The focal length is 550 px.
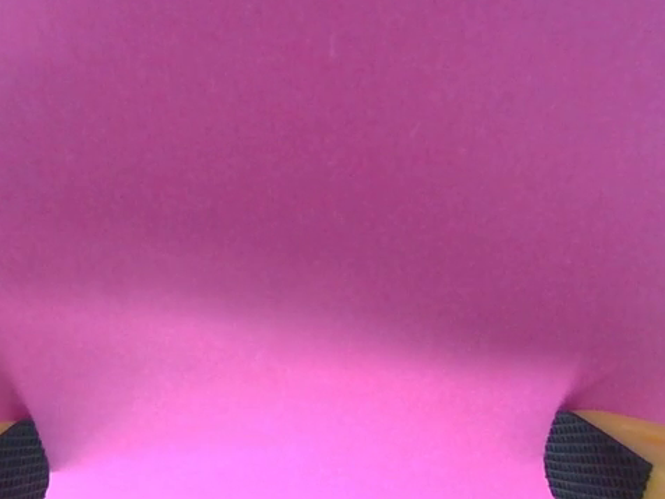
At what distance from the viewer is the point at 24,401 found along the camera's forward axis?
86 millimetres

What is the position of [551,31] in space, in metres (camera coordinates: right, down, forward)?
(0.025, -0.025, 0.064)

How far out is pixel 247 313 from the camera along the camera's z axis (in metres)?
0.08

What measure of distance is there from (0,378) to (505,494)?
0.297ft

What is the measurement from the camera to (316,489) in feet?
0.33

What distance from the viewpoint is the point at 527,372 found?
0.294ft

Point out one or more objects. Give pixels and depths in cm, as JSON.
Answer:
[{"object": "pink paper", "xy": [288, 178], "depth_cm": 7.0}]

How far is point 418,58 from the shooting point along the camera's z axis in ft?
0.21

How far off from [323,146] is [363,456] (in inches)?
2.24

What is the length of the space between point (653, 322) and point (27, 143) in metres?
0.09

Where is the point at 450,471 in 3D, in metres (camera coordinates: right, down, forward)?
(0.021, 0.040, 0.100)

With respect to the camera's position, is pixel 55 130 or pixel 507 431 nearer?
pixel 55 130

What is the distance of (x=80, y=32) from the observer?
0.195 feet

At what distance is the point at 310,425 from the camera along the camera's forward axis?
9.2 cm

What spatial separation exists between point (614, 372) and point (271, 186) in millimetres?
63

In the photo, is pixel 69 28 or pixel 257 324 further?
pixel 257 324

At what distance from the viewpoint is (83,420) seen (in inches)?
3.48
